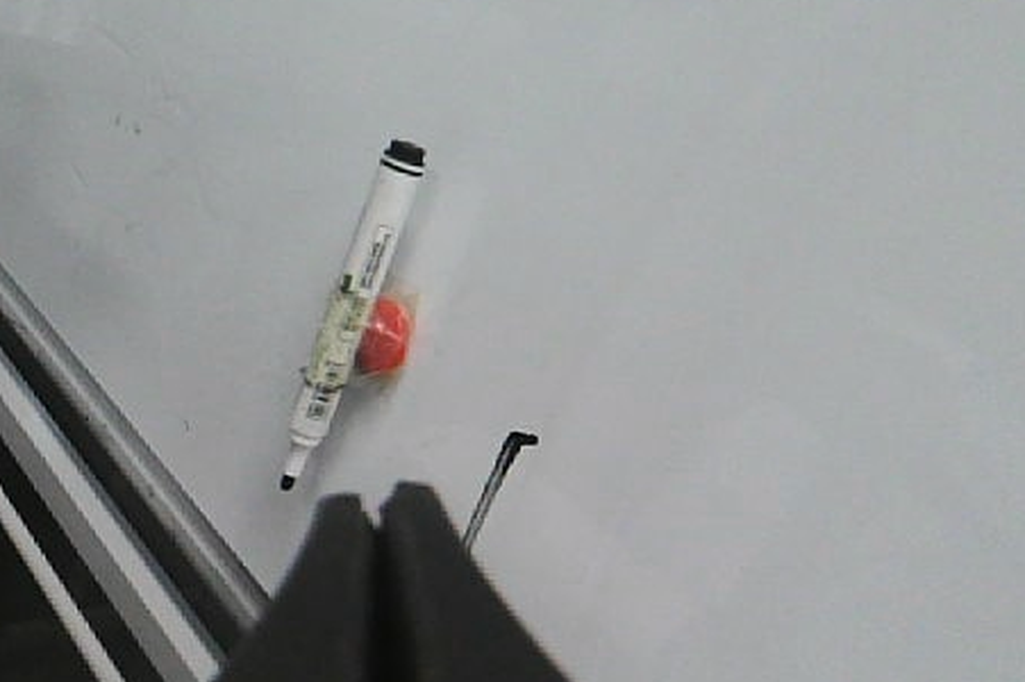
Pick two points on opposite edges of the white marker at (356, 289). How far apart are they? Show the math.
Actual span ≈ 14.1 cm
Edge pixels: (284, 489), (410, 143)
Span in pixels = √((410 - 284)² + (489 - 143)²) = 368 px
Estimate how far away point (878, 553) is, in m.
0.28
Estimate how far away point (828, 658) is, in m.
0.29
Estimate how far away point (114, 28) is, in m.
0.54
